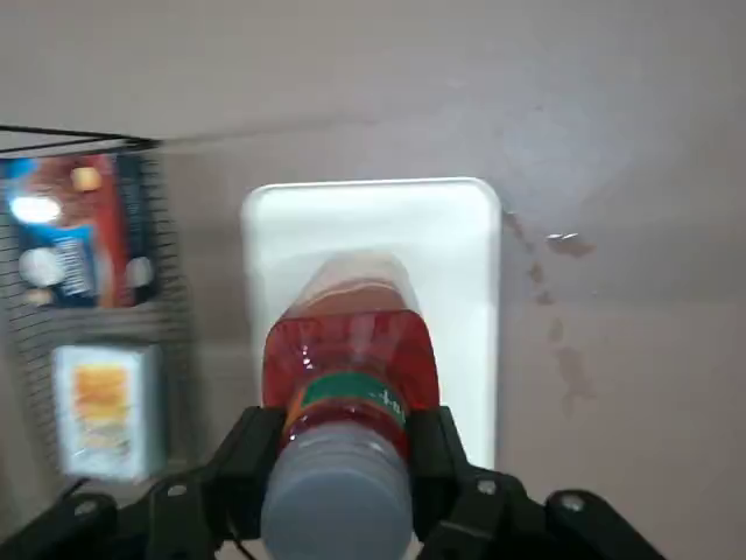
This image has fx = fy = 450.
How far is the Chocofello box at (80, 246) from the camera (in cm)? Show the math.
True size ≈ 14.8 cm
Edge pixels: (64, 155), (91, 305)
Size in the image = √((91 - 64)² + (305 - 155)²) = 152 px
Distance from the camera = focal length × true size / size in the image = 450 × 14.8 / 152 = 43.8 cm
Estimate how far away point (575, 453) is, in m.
0.501
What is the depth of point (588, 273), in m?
0.459
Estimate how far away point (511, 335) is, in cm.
48.0
